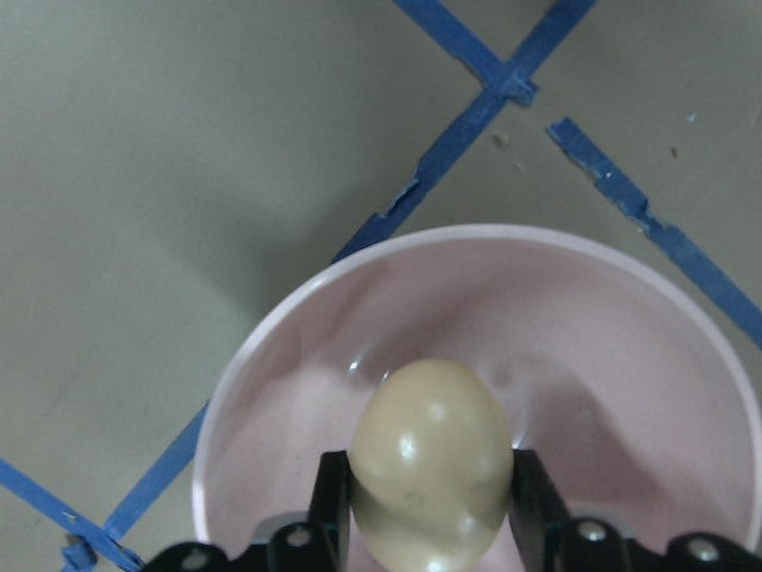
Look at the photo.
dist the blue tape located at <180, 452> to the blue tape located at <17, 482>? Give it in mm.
67 mm

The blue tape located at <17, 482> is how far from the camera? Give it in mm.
221 mm

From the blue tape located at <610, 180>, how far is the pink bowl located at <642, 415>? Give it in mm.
84 mm

